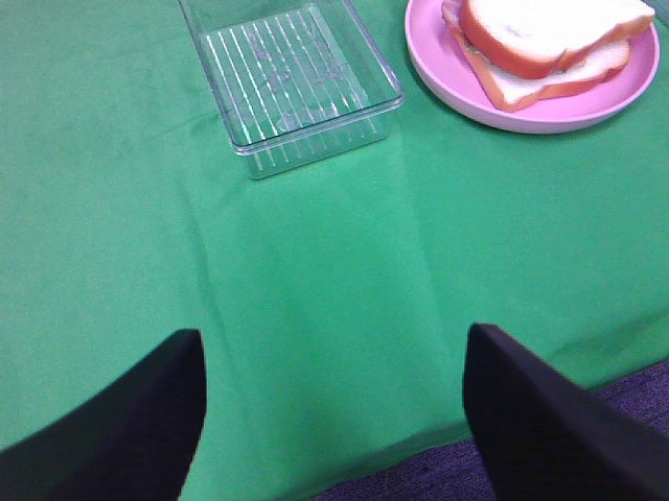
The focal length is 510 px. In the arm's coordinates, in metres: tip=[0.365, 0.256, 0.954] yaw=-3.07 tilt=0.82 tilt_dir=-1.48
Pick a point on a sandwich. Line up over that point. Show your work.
Sandwich: at (549, 43)
Going straight down, the gripper lands at: (328, 438)
Offset right in the image ≈ 0.170 m
Offset up in the image ≈ 0.287 m
Image right, in the arm's axes = (cos(yaw), sin(yaw)) = (cos(-3.07), sin(-3.07)) = (-0.997, -0.072)
Image up, in the arm's axes = (-sin(yaw), cos(yaw)) = (0.072, -0.997)
Move = offset right × image right + offset up × image up = 0.170 × (-0.997, -0.072) + 0.287 × (0.072, -0.997) = (-0.149, -0.298) m
Target = tip + move = (0.365, 0.256) + (-0.149, -0.298) = (0.216, -0.042) m
Length of the move = √((-0.149)² + (-0.298)²) = 0.333 m
Already lined up (within 0.02 m)? 0.333 ≥ 0.02, so no
